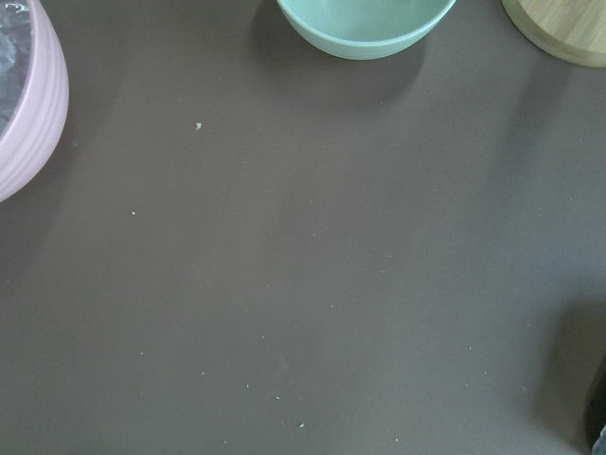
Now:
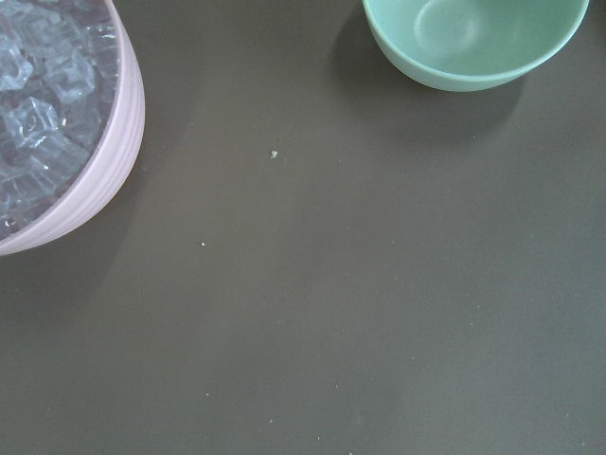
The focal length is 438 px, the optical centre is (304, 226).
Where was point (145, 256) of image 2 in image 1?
[78, 227]
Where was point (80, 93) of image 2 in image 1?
[1, 68]
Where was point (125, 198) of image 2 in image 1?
[57, 173]
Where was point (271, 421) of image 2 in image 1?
[203, 373]
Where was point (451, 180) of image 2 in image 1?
[362, 143]
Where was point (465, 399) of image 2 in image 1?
[380, 340]
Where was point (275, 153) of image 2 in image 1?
[199, 124]
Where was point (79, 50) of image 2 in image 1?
[0, 29]
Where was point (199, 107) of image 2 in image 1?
[126, 84]
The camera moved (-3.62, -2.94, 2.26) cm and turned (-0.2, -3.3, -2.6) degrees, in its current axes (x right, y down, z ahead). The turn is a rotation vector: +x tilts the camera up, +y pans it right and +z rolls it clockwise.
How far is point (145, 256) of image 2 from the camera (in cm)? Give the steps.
Same point in image 1: (78, 227)
Lens distortion: small
Corrected for the turn = (78, 227) rotated by (0.2, 3.3, 2.6) degrees = (109, 216)
Disparity in y = 216 - 256 = -40 px
Pixels from centre = 216 - 226 = -10 px
Depth = (focal length × move down - pixels from centre × move ahead) / disparity = (438 × (-2.94) - (-10) × 2.26) / (-40) = (-1287.72 - (-22.6)) / (-40) = -1265.12 / (-40) = 31.6 cm
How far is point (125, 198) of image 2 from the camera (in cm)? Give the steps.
Same point in image 1: (57, 173)
Lens distortion: small
Corrected for the turn = (57, 173) rotated by (0.2, 3.3, 2.6) degrees = (92, 163)
Disparity in y = 163 - 198 = -35 px
Pixels from centre = 163 - 226 = -63 px
Depth = (focal length × move down - pixels from centre × move ahead) / disparity = (438 × (-2.94) - (-63) × 2.26) / (-35) = (-1287.72 - (-142.38)) / (-35) = -1145.34 / (-35) = 32.7 cm
